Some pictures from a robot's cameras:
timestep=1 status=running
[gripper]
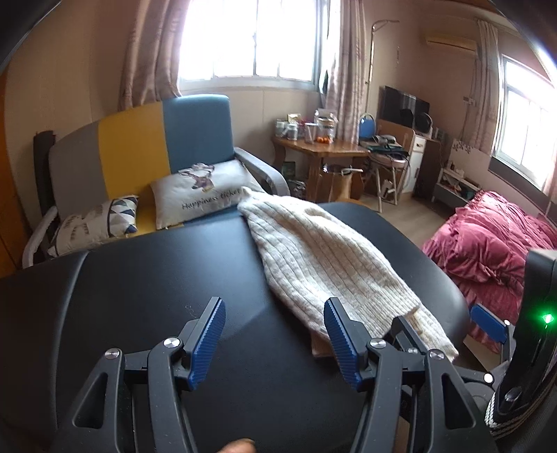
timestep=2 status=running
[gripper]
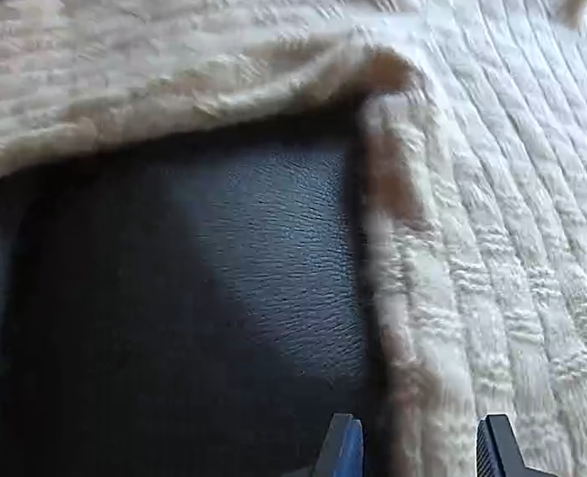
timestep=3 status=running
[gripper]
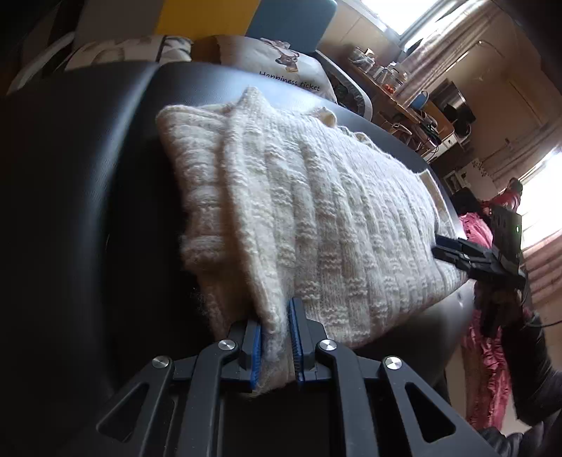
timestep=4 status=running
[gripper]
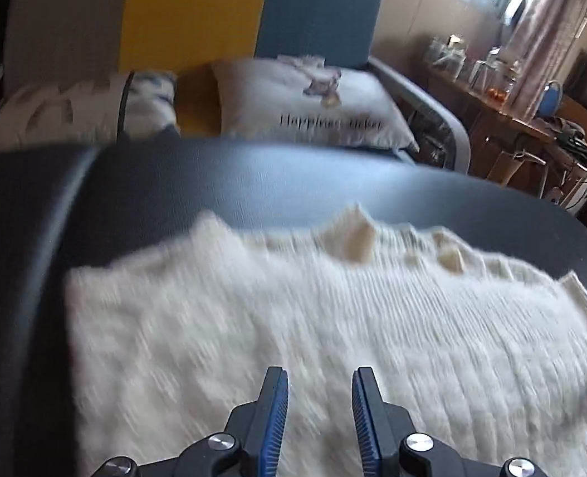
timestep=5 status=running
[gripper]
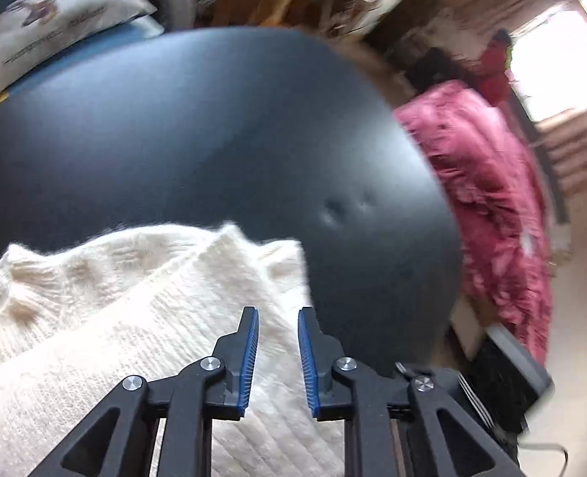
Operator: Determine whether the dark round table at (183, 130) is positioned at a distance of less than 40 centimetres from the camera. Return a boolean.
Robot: True
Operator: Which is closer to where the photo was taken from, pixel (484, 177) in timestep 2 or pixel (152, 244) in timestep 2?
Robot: The nearer one is pixel (152, 244) in timestep 2.
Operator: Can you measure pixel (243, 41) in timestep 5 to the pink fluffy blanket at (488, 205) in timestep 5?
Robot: Somewhere around 74.9 centimetres.
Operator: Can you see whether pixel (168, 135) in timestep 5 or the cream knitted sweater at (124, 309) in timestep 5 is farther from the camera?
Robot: I'd go with pixel (168, 135) in timestep 5.
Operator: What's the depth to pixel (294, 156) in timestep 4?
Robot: Approximately 38.8 centimetres.
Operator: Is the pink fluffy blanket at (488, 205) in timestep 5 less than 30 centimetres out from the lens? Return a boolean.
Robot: False
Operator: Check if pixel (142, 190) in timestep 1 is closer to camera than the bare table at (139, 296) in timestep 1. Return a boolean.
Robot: False
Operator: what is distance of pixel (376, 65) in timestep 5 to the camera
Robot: Looks like 163.9 centimetres.
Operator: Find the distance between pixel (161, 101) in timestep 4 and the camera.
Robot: Pixel (161, 101) in timestep 4 sits about 67.3 centimetres away.
